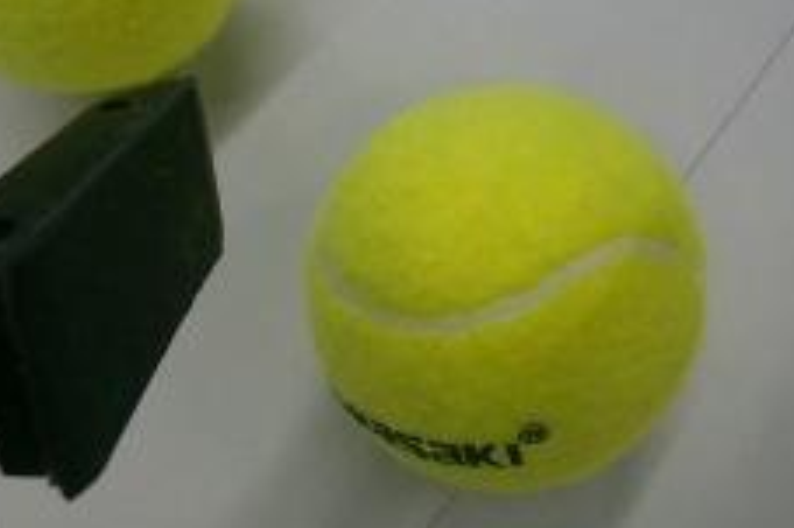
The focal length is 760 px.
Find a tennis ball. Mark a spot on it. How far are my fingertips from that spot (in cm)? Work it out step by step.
Where the fingertips would meet: pixel (530, 149), depth ~ 10.8 cm
Tennis ball: pixel (505, 260), depth ~ 10.0 cm
Forward = object depth - fingertip depth = 10.0 - 10.8 = -0.8 cm
Right of the fingertips ~ -0.4 cm
Down from the fingertips ~ 1.5 cm
Distance = sqrt(forward**2 + right**2 + down**2) = sqrt((-0.8)**2 + (-0.4)**2 + 1.5**2) = 1.7 cm
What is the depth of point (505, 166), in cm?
10.6
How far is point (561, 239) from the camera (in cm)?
10.1
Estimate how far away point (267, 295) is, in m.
0.159
